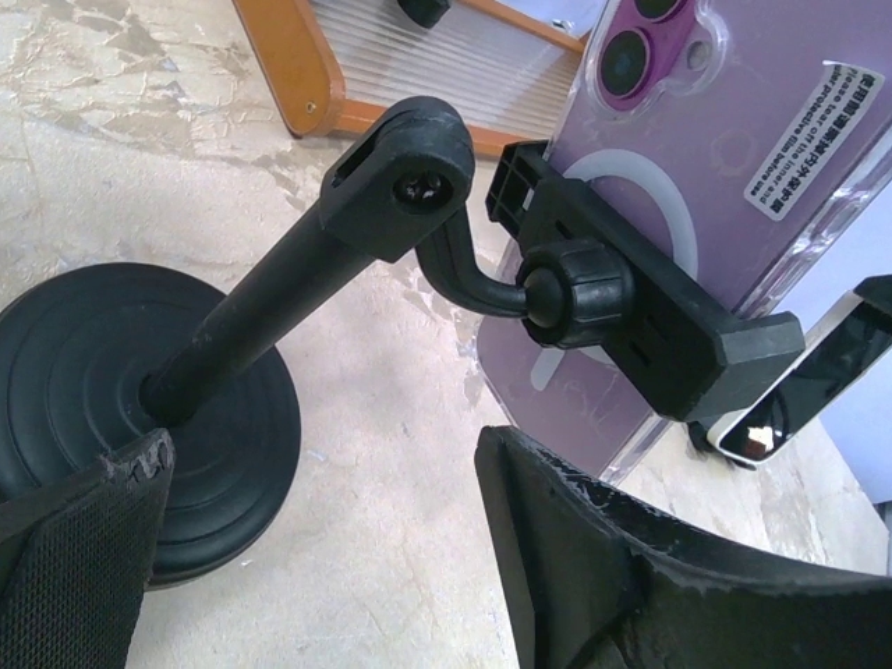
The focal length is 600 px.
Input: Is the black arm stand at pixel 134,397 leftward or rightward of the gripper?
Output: left
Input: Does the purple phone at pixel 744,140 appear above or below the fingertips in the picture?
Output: above
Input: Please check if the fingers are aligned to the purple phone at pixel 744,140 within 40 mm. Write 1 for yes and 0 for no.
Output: 0
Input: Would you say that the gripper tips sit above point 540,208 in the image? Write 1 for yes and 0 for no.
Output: 0
